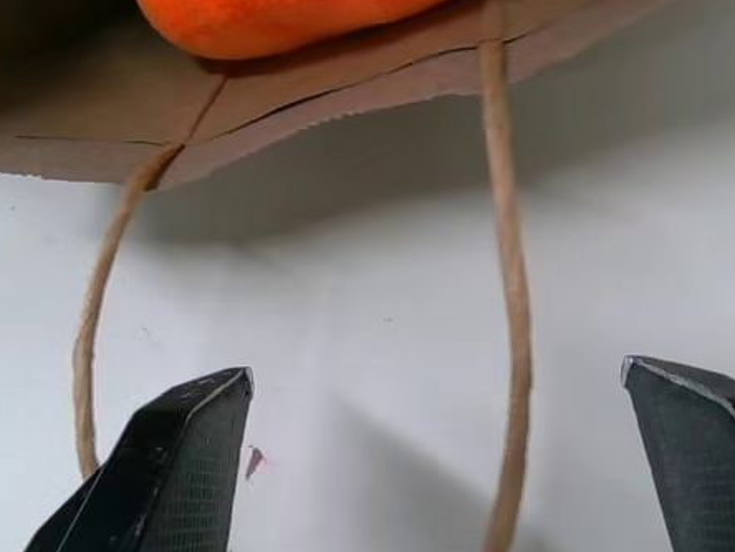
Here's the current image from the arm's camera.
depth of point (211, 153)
13.7 cm from the camera.

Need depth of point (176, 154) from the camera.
I'd say 14.0 cm.

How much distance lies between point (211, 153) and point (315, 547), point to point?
About 8.2 cm.

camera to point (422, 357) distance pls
It's about 13.4 cm away.

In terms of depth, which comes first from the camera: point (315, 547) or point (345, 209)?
Point (315, 547), it seems.

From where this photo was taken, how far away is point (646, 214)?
That's 13.1 cm.

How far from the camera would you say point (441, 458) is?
12.0 cm or so.

